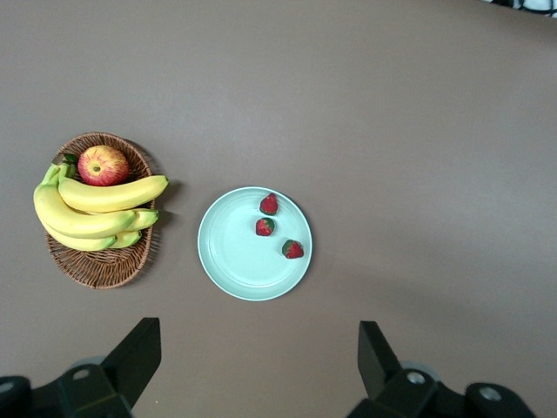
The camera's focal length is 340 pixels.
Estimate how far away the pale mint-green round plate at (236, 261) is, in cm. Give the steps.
True size ≈ 20.1 cm
Edges: (197, 243), (312, 243)
Size in the image = 312 - 197 = 115 px
Depth = focal length * true size / size in the image = 340 * 20.1 / 115 = 59.4 cm
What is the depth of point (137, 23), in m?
0.587
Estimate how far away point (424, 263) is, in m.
0.578
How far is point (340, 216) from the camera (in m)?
0.585
